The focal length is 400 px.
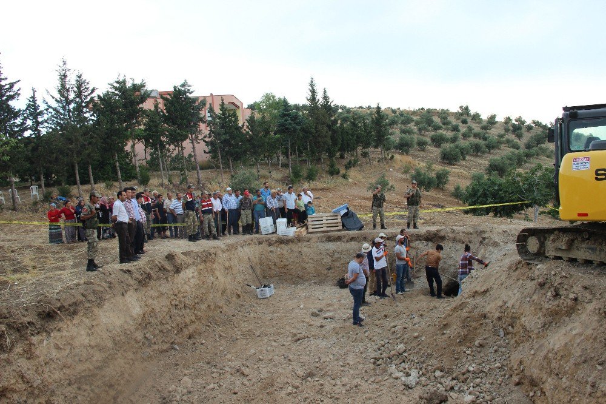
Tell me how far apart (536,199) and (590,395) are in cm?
1451

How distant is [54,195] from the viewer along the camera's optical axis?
24.1 m

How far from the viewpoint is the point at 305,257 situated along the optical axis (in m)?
15.1

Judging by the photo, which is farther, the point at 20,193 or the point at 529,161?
the point at 529,161

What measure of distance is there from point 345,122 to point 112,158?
2920cm

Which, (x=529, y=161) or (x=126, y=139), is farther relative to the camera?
(x=529, y=161)

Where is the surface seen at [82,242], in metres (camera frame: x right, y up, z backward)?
(-6.71, -1.22, -12.13)

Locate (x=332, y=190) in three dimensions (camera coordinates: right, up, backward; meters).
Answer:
(2.19, 0.88, -29.77)

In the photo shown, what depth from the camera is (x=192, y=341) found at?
986 centimetres

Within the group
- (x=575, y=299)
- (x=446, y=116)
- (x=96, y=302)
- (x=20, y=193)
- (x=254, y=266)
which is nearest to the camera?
(x=575, y=299)

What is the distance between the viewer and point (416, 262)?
1255 cm

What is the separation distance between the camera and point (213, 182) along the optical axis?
3008cm

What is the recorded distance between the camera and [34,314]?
6.78 metres

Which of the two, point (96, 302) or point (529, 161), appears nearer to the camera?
point (96, 302)

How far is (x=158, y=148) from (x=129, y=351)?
2237cm

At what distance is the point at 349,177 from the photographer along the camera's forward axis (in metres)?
33.1

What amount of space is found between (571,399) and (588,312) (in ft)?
4.07

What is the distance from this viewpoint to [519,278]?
24.5 feet

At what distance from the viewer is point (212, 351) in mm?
9555

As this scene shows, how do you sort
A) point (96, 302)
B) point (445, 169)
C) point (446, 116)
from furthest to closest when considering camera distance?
point (446, 116) > point (445, 169) > point (96, 302)

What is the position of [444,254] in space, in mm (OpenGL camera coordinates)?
(4915, -1821, -13875)

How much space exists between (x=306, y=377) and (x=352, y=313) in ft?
8.91

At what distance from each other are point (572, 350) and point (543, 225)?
31.0 ft
